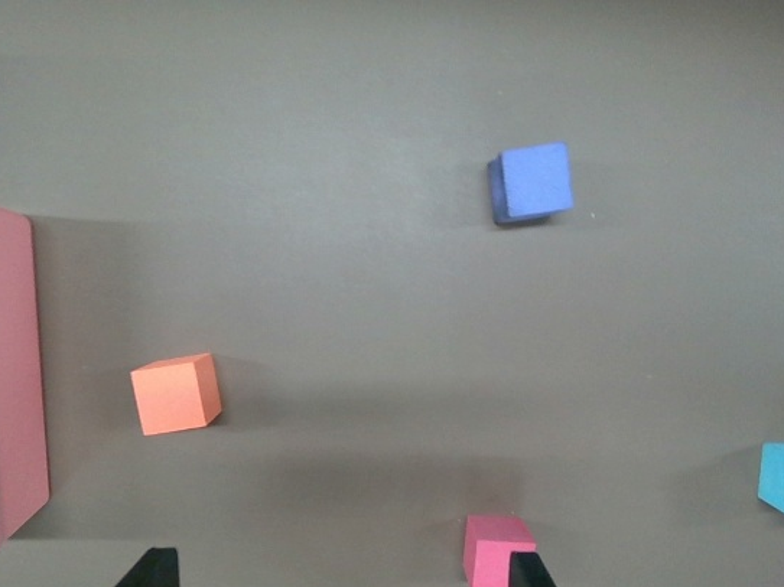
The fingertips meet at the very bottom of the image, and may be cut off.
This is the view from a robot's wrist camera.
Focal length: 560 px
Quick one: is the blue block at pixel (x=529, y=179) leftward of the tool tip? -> No.
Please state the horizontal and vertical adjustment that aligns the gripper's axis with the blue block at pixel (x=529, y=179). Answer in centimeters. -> Move the gripper 14.1 cm right and 18.6 cm up.
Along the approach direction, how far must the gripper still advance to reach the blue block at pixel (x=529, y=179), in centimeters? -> Looks like 35.0 cm.
